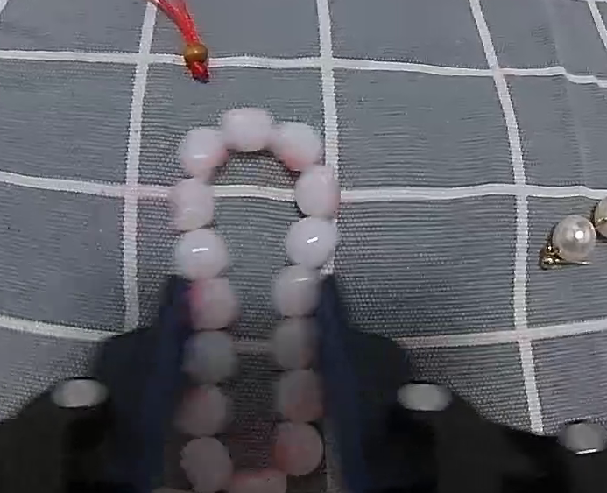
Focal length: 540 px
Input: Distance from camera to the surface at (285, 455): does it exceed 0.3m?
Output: no
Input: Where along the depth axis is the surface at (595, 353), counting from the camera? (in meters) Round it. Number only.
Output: 0.12
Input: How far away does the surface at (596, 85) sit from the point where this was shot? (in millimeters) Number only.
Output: 144
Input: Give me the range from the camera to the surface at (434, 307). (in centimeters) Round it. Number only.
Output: 12
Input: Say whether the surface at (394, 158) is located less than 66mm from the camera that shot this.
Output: no
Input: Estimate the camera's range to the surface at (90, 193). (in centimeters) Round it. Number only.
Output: 12
